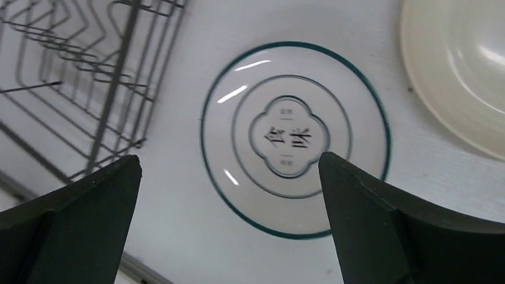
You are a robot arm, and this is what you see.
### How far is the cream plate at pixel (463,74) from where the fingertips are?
21.2 cm

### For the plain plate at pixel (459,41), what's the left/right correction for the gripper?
right: 17.5 cm

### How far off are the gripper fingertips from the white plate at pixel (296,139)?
17.5 cm

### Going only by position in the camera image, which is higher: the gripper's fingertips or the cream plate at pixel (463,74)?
the cream plate at pixel (463,74)

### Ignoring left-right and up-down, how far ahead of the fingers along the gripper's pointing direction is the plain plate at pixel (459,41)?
12.5 cm

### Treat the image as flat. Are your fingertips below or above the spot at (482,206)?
above

